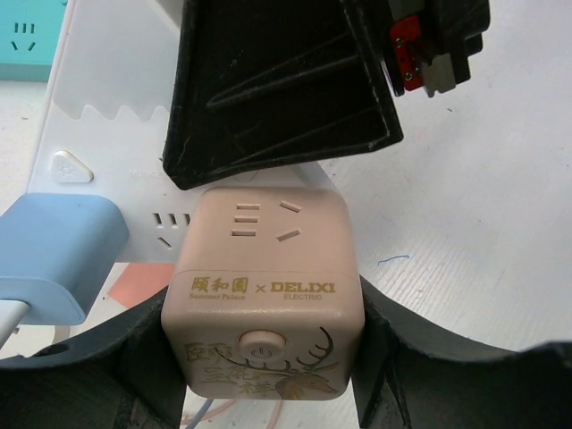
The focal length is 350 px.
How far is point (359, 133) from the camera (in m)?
0.091
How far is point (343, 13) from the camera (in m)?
0.079
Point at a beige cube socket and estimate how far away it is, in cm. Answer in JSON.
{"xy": [264, 277], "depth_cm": 9.7}
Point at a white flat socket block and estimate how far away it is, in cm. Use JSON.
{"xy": [107, 98], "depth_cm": 11.5}
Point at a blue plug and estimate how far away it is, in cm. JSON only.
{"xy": [54, 255], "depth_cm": 11.2}
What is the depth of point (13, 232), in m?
0.118
